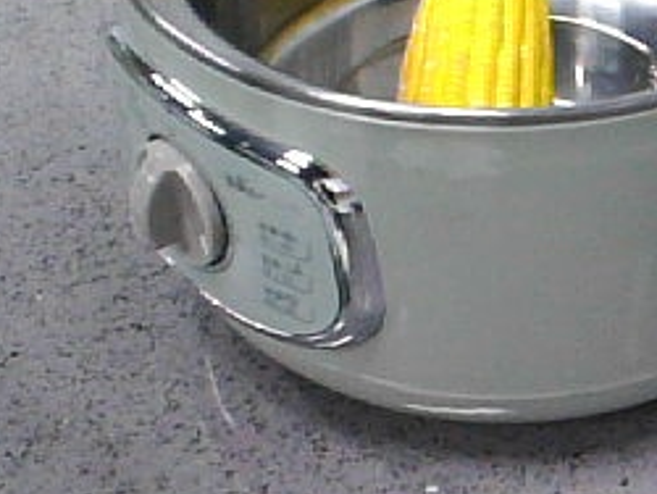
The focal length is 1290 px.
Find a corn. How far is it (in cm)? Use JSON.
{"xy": [476, 53], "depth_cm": 41.4}
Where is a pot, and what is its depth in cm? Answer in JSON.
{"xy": [571, 258], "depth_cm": 34.1}
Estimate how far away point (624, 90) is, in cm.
46.7
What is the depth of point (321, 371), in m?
0.390
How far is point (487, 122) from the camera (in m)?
0.312
